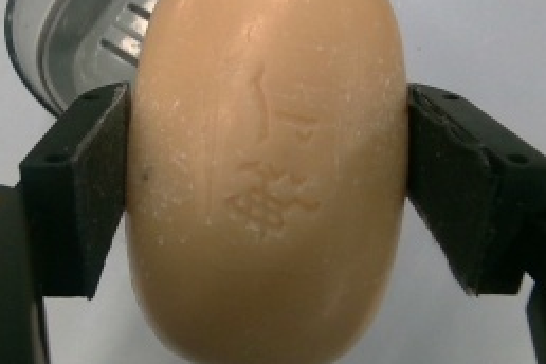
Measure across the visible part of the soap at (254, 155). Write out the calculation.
Actual size ≈ 5.8 cm
Edges: (130, 151), (405, 162)
Size in the image = √((405 − 130)² + (162 − 151)²) = 275 px
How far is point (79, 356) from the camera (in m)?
0.173
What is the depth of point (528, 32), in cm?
19.2
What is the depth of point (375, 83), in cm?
9.4
